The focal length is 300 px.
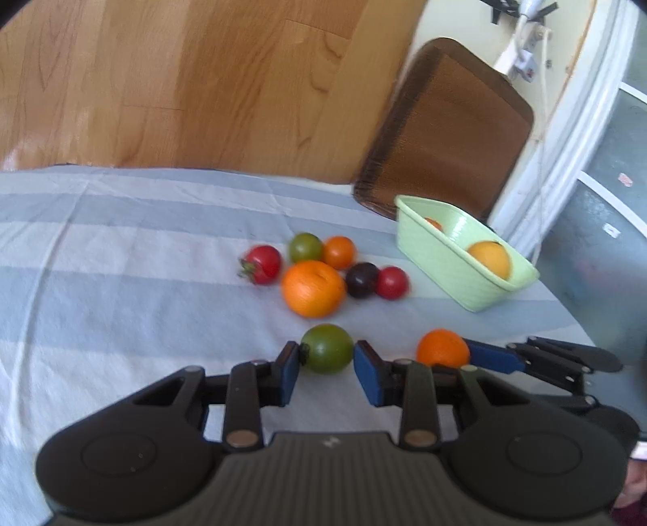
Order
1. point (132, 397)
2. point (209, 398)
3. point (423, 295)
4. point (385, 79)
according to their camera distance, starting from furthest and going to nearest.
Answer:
point (385, 79) → point (423, 295) → point (209, 398) → point (132, 397)

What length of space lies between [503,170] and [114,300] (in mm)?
702

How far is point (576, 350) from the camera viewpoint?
176 millimetres

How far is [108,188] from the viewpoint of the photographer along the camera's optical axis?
241 mm

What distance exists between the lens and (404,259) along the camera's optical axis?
33.0 centimetres

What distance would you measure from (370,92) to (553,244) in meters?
0.542

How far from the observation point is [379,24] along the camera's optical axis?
0.976 feet

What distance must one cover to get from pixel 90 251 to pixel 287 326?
0.518 ft

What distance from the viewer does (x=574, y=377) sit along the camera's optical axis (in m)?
0.153

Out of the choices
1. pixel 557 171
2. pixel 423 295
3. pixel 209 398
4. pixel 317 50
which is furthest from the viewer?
pixel 557 171

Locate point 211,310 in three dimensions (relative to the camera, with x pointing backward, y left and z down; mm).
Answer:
(-177, 75, 20)

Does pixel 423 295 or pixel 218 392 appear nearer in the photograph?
pixel 218 392

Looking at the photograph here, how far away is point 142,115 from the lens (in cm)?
28.0

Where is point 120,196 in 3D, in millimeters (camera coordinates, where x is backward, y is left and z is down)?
(-237, 209, -81)

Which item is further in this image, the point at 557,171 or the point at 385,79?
the point at 557,171

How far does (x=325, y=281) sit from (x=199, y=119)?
0.946 ft

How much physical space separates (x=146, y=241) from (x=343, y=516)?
228 mm

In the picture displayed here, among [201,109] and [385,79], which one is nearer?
[201,109]

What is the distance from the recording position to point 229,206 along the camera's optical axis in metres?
0.293

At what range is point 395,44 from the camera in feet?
1.064

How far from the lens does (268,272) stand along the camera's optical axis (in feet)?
0.665

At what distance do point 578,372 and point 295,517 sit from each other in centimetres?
21.3

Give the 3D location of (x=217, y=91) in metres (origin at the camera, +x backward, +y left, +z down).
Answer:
(-0.303, 0.142, -0.233)
